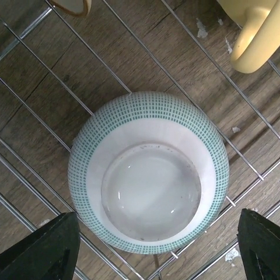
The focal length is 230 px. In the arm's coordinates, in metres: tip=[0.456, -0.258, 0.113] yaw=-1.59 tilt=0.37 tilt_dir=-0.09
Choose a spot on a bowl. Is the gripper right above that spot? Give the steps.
Bowl: at (148, 172)
Spot straight below the gripper: (158, 211)
Offset right in the image ≈ -0.004 m
Offset up in the image ≈ 0.020 m
Image right, in the arm's axes = (cos(yaw), sin(yaw)) = (cos(-1.59), sin(-1.59)) = (-0.019, -1.000)
Image up, in the arm's axes = (-sin(yaw), cos(yaw)) = (1.000, -0.019)
Move = offset right × image right + offset up × image up = -0.004 × (-0.019, -1.000) + 0.020 × (1.000, -0.019) = (0.020, 0.004) m
Target = tip + move = (0.456, -0.258) + (0.020, 0.004) = (0.476, -0.254) m
Length of the move = √(0.020² + 0.004²) = 0.02040 m
Lined up (within 0.02 m)? 0.02040 ≥ 0.02, so no
